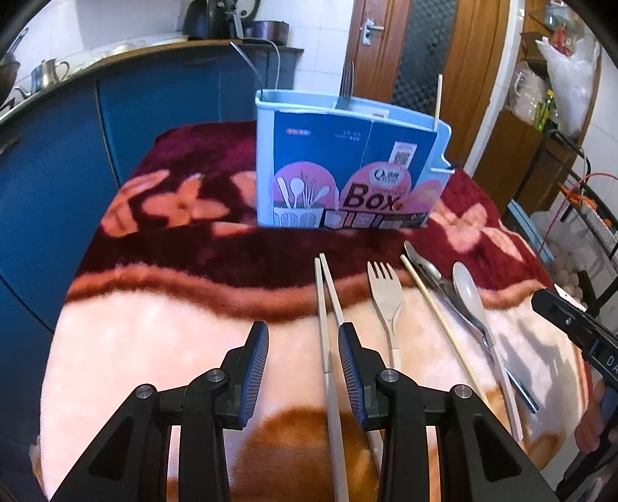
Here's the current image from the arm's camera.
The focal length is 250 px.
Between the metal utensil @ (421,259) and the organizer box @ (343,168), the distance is 0.108 m.
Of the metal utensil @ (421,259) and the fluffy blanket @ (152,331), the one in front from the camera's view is the fluffy blanket.
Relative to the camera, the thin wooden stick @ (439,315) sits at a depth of 0.169 m.
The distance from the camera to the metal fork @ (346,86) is 0.177 m.
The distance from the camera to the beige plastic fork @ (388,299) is 0.172 m.
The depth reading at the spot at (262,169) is 0.183 m.
